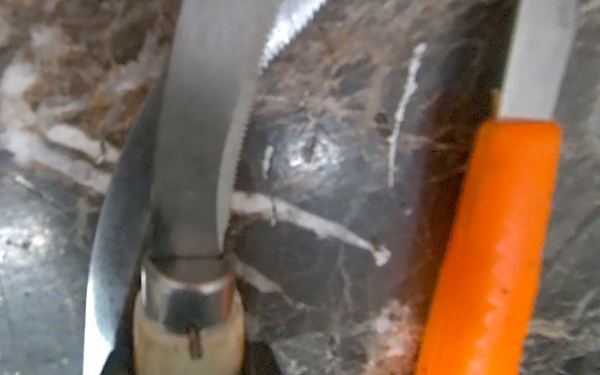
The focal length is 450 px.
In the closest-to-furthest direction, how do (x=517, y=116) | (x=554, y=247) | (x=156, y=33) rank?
(x=156, y=33), (x=517, y=116), (x=554, y=247)

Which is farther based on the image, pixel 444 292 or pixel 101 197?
pixel 444 292

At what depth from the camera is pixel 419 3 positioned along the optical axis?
8.4 centimetres

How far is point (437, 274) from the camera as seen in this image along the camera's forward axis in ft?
0.376

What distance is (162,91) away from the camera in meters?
0.075

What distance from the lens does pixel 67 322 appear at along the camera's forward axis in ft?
0.305

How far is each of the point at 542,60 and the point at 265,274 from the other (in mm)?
64

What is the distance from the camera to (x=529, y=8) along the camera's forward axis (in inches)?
3.34

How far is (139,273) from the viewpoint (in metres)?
0.089

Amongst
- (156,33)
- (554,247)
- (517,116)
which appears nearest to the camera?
(156,33)

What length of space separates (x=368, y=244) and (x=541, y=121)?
38mm

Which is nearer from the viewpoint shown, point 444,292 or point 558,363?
point 444,292

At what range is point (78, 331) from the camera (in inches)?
3.72

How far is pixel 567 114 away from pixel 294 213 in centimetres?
5.7

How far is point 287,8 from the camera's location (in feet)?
0.249

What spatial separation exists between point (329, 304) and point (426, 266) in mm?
23

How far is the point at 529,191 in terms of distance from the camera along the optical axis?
0.302ft

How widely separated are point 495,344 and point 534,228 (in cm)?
2.3

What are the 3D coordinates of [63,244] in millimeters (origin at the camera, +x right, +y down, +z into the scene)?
(-48, 11, 85)

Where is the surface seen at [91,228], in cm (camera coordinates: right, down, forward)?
(-4.2, 0.8, 8.5)

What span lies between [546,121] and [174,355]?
0.077m

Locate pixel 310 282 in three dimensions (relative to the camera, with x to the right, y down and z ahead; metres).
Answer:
(0.001, 0.019, 0.106)
